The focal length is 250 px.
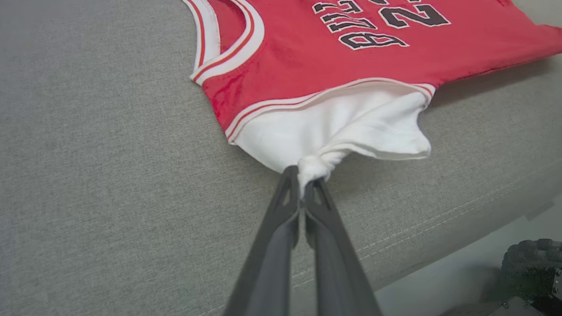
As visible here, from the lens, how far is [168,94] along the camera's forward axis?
0.720ft

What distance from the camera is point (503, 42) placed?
26.7cm

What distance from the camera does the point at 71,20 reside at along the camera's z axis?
0.26 m

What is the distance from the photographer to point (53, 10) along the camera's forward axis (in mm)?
273

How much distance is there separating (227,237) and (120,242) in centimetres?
7.1

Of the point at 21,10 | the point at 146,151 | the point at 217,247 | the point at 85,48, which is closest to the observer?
the point at 217,247

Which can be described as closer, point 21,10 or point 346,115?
point 346,115

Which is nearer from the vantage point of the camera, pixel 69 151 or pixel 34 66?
pixel 69 151

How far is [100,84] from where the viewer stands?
221 mm

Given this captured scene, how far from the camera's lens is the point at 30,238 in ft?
0.55

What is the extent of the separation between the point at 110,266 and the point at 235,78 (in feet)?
0.56

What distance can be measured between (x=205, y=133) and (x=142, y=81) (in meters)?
0.08

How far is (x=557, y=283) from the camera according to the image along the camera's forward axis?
33.8cm

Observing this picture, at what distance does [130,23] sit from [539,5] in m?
0.57

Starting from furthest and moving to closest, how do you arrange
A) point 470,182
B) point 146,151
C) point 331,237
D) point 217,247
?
point 470,182
point 146,151
point 217,247
point 331,237

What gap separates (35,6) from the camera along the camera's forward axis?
0.28 metres

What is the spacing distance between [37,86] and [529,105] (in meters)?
0.48

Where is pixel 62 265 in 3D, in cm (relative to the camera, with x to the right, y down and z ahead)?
(-14.2, 7.0, 16.3)

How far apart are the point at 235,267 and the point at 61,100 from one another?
0.661 ft

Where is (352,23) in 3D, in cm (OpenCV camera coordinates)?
(7.8, -14.7, 26.8)

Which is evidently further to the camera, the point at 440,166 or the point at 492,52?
the point at 492,52

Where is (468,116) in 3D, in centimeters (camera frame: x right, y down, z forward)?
(18.6, -4.2, 23.8)

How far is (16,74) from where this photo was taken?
0.23 m
